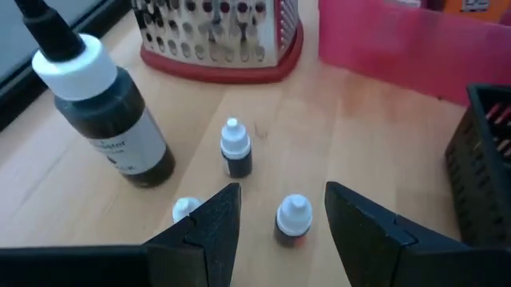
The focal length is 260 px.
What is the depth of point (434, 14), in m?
0.167
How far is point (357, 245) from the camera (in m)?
0.078
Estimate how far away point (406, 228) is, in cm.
6.6
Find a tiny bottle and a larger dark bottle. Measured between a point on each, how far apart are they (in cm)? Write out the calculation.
Tiny bottle: at (235, 142), depth ≈ 14.5 cm
Larger dark bottle: at (100, 103), depth ≈ 11.3 cm
Gap across the image ≈ 5.9 cm
Depth gap = 14.5 − 11.3 = 3.2 cm
Straight-line distance = √(gap across the image² + depth gap²) = √(5.9² + 3.2²) = 6.7 cm
